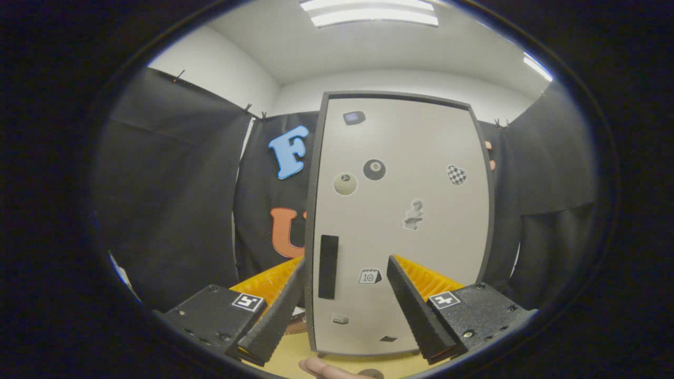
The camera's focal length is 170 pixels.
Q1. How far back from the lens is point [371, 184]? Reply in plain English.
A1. Roughly 30.1 centimeters.

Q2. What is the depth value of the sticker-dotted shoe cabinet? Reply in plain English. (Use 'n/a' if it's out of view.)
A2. It's 28.6 centimeters away.

